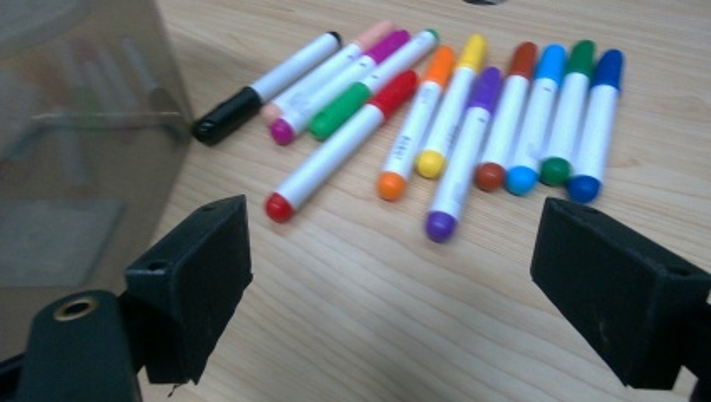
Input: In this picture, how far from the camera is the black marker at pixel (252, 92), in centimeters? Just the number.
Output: 23
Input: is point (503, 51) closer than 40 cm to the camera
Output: Yes.
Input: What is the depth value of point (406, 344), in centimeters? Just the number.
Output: 15
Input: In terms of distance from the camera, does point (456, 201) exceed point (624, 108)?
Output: No.
